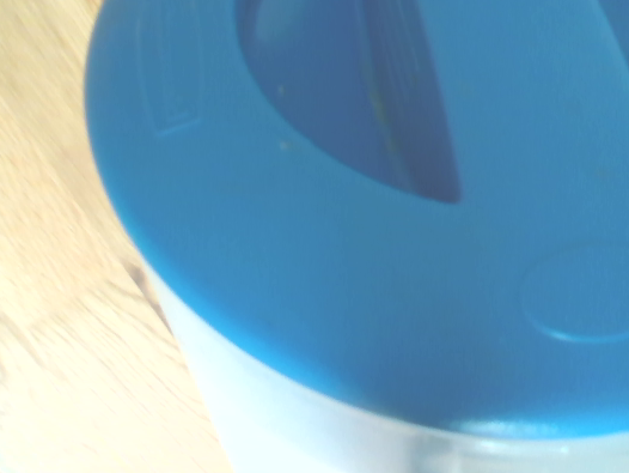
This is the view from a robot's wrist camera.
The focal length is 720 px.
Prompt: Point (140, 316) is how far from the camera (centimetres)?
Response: 37.1

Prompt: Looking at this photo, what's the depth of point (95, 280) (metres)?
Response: 0.357

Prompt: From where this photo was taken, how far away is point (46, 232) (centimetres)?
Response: 34.2

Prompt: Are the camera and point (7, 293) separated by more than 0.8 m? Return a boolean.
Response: False

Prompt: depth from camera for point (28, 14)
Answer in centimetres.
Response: 31.1

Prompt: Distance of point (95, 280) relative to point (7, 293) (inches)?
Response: 1.6

